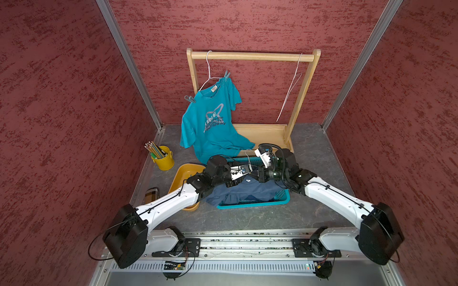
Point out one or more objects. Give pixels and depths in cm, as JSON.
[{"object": "grey-blue t-shirt", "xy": [218, 194], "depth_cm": 78.8}, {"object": "coloured pencils bunch", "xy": [156, 152], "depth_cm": 92.6}, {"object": "brown transparent case", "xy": [151, 194], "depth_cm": 86.9}, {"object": "wooden clothes rack", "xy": [278, 137], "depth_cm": 114.8}, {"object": "yellow pencil cup", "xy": [166, 162], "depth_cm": 95.4}, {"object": "aluminium rail", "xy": [337, 253], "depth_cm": 74.2}]
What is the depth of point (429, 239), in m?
0.598
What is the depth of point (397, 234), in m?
0.441
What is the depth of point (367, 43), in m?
0.836
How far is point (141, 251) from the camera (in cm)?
43.9
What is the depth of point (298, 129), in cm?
122.4
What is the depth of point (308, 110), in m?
1.164
